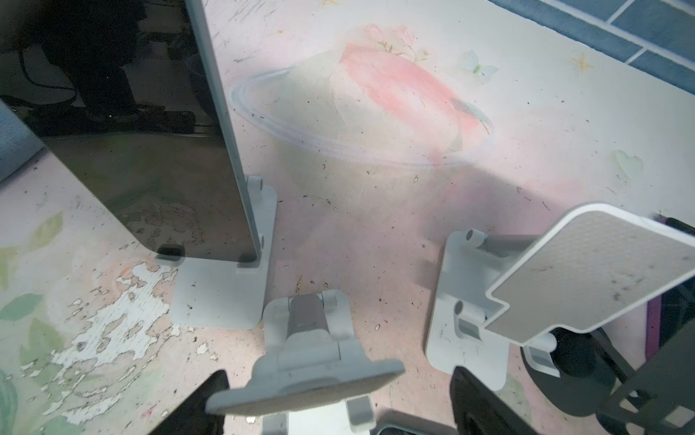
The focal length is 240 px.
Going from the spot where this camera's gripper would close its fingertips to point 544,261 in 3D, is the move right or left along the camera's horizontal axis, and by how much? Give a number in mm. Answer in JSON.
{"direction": "right", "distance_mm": 105}

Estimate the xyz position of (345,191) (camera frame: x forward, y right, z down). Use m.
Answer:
(0.227, 0.007, -0.040)

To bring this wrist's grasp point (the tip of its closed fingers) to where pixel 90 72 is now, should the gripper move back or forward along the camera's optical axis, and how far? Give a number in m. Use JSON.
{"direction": "back", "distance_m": 0.023}

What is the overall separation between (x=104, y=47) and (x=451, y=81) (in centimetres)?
31.2

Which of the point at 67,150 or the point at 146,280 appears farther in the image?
the point at 146,280

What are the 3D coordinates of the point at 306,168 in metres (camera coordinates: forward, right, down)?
(0.230, -0.030, -0.061)

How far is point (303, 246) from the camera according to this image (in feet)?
0.687

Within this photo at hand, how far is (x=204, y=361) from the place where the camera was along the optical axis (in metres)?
0.179

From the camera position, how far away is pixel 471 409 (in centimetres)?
7.7

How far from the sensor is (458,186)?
9.55 inches

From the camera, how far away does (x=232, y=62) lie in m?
0.254

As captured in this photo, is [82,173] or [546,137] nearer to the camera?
[82,173]

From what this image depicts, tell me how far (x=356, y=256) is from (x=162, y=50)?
170mm

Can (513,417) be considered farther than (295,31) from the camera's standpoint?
No

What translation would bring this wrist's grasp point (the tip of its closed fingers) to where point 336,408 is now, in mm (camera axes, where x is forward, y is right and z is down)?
(83, 0, 65)

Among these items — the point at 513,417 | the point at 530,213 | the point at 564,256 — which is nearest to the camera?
the point at 513,417

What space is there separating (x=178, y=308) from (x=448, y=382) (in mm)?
213

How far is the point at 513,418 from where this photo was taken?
0.218 ft

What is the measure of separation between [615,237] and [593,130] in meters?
0.274

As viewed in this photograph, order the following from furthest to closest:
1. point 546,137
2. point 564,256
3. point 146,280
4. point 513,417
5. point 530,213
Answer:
point 546,137
point 530,213
point 146,280
point 564,256
point 513,417

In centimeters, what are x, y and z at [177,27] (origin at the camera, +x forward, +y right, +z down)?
(6.1, -4.0, -5.0)

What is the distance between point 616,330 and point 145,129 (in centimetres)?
36.1

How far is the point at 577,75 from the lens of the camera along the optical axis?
0.305m

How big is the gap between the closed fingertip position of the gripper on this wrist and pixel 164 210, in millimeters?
111

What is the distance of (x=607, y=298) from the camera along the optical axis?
0.412ft

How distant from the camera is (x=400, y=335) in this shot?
19.8 cm

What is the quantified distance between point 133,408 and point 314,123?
25.8 centimetres
